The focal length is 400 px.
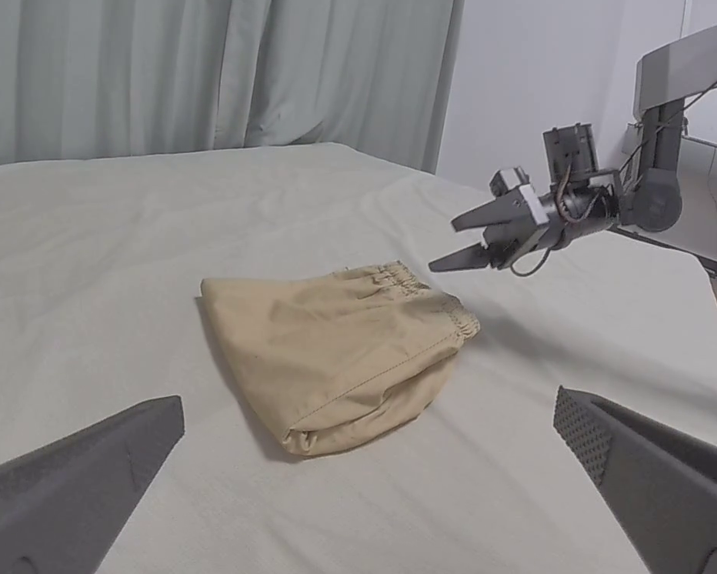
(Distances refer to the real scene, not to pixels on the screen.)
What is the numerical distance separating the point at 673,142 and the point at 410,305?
338 millimetres

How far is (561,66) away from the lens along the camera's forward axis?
169.9 centimetres

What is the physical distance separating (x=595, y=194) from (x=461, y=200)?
725 mm

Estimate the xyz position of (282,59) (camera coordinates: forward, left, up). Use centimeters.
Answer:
(125.5, 27.6, 79.8)

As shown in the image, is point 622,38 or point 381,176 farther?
point 622,38

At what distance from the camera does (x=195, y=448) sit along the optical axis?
0.302m

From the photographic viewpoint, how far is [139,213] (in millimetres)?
672

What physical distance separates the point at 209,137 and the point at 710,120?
2623mm

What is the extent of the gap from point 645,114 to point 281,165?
3.249 ft

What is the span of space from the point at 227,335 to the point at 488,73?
81.93 inches

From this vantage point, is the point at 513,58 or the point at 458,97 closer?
the point at 513,58

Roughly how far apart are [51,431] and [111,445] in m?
0.293

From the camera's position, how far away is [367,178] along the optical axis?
1178mm

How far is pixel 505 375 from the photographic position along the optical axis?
44.8 cm

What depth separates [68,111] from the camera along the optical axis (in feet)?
2.781

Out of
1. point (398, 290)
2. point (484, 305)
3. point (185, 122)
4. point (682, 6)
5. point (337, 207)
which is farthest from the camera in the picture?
point (682, 6)

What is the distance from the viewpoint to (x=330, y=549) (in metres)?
0.256

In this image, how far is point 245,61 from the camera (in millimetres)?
1143

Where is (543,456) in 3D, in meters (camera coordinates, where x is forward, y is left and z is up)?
(0.349, -0.169, -0.163)

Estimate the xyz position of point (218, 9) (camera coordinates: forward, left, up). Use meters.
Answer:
(1.020, 0.452, 0.854)

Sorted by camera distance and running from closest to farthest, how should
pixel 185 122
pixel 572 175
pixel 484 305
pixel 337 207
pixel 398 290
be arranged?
pixel 572 175
pixel 398 290
pixel 484 305
pixel 337 207
pixel 185 122

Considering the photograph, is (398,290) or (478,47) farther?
(478,47)

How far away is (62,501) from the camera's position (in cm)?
5.8
